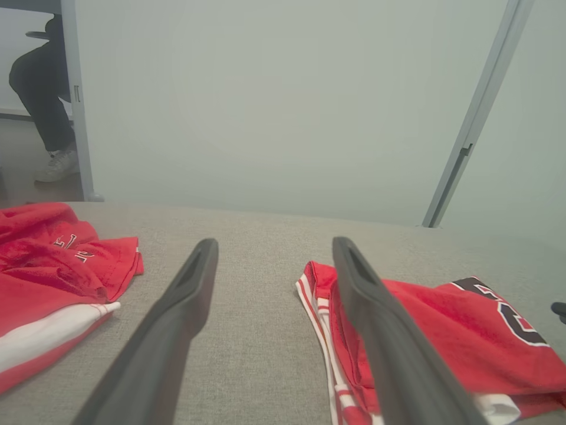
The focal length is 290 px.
Operator: closer one? point (x=501, y=165) / point (x=303, y=285)
Tell me briefly.
Robot: Point (x=303, y=285) sits closer.
Operator: Depth-wise, point (x=491, y=42) or point (x=224, y=290): which comes first? Tell me briefly.
Robot: Point (x=224, y=290) is closest.
Operator: the depth at point (x=557, y=148)? Round it. Tell me briefly.
Robot: 87 cm, roughly.
Operator: Which is nearer to us in this shot, point (x=141, y=241) or point (x=407, y=151)? Tell me briefly.
Robot: Should be point (x=141, y=241).
